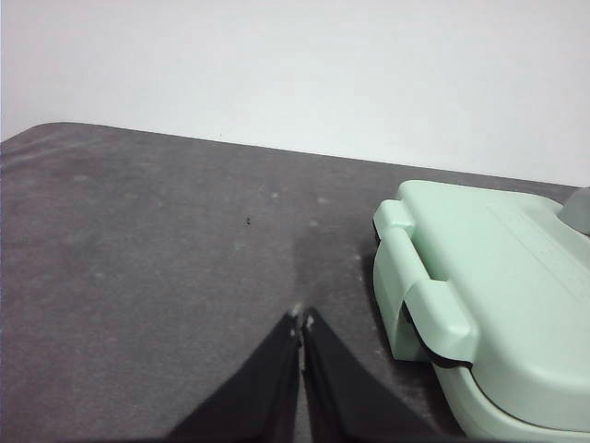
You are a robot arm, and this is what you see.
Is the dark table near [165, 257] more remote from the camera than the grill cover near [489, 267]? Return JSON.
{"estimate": true}
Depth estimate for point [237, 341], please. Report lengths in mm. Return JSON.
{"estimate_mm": 303}
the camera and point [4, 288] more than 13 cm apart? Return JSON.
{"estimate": true}
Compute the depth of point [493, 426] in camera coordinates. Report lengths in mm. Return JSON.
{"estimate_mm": 215}
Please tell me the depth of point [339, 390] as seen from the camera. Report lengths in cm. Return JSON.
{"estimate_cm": 7.8}
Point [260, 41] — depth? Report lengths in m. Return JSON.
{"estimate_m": 0.635}
